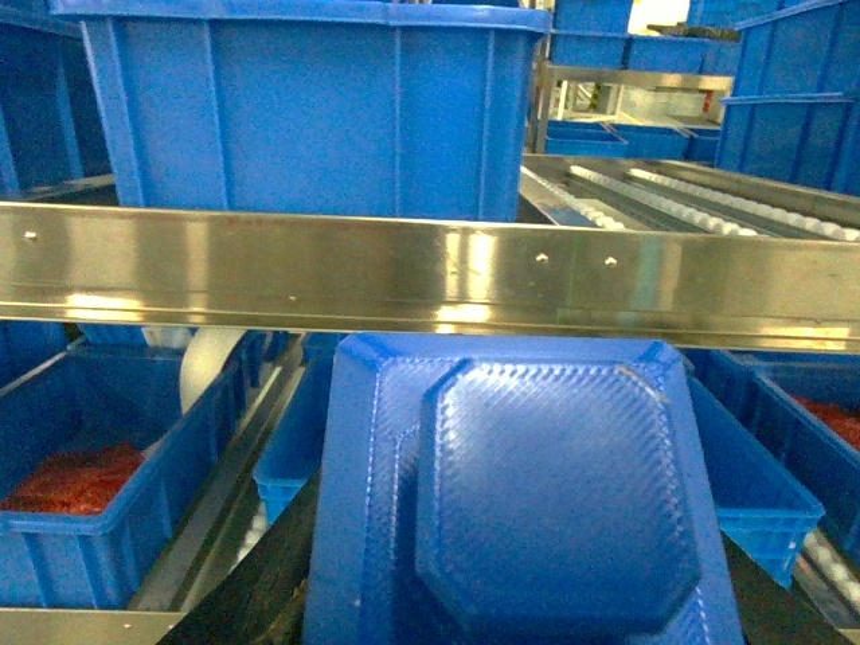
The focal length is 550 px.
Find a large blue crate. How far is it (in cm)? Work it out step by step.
Location: (303, 106)
Opposite edges: (100, 97), (524, 115)
Apparent size = √((524 − 100)² + (115 − 97)²) = 424 px
Real size ≈ 30.7 cm
Depth = focal length × real size / apparent size = 550 × 30.7 / 424 = 39.8 cm
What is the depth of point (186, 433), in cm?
85.0
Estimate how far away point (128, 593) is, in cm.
71.0
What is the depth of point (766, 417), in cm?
108.5
